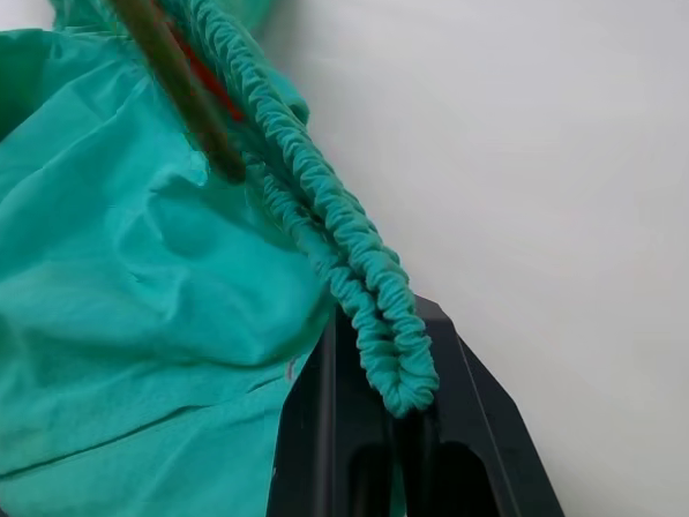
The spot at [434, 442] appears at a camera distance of 5.8 cm.
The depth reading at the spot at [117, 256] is 12.0 cm.
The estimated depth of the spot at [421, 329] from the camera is 6.4 cm.
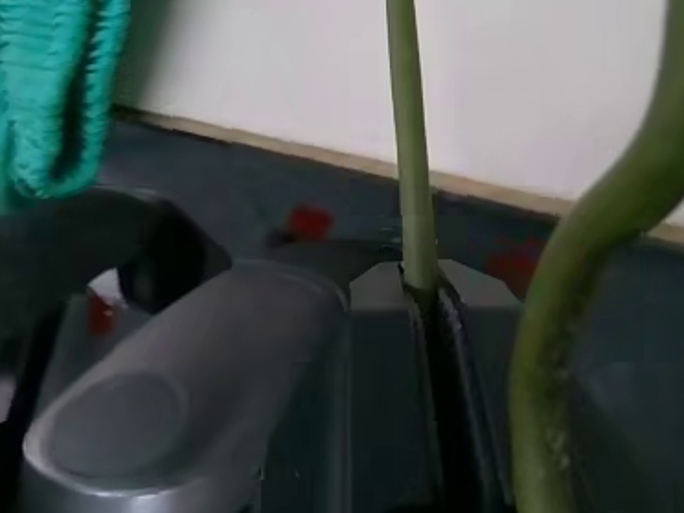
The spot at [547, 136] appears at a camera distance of 13.2 cm.
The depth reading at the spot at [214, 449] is 26.9 cm.
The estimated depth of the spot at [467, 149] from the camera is 13.8 cm.
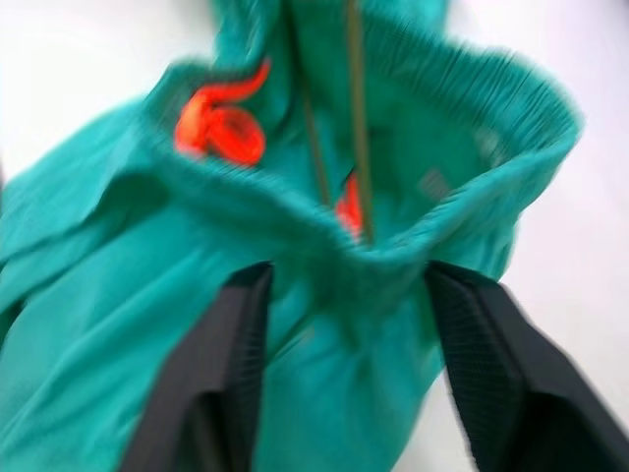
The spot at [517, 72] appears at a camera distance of 10.0 cm.
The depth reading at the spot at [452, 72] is 11.0 cm.
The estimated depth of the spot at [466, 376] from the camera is 7.5 cm.
